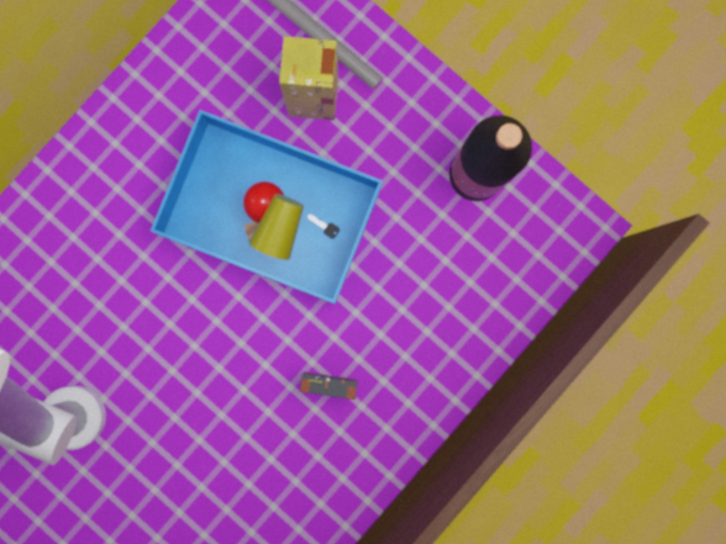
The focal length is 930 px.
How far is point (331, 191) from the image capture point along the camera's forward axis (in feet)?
4.89

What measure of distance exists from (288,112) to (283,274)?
256mm

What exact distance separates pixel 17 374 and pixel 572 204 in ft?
3.02

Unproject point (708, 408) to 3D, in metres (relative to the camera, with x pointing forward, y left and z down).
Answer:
(2.128, -0.779, 0.309)

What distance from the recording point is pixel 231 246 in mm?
1483

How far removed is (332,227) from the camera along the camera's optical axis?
1.48 m

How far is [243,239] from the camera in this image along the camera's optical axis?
4.867ft

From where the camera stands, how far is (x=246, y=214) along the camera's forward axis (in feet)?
4.72

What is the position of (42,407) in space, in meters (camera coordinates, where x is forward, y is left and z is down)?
(1.202, 0.414, 0.175)

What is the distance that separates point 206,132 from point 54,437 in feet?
1.75

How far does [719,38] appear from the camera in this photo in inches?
85.63

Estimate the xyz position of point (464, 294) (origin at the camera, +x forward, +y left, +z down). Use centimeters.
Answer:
(148.7, -16.2, 3.5)

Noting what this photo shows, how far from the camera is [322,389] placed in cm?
140.5

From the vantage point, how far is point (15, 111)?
7.022 ft

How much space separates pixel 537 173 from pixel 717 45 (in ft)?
3.09

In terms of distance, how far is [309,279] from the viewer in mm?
1482

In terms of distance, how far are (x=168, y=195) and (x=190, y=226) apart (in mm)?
83
